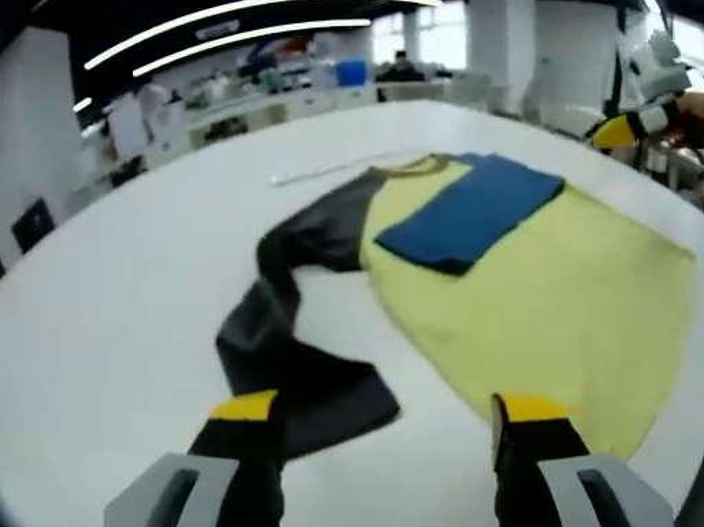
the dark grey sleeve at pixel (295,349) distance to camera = 171 millimeters.
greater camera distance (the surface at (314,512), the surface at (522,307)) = The surface at (522,307).
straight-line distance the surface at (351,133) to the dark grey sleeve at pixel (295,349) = 593 millimeters.
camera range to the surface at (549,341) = 157 millimeters.
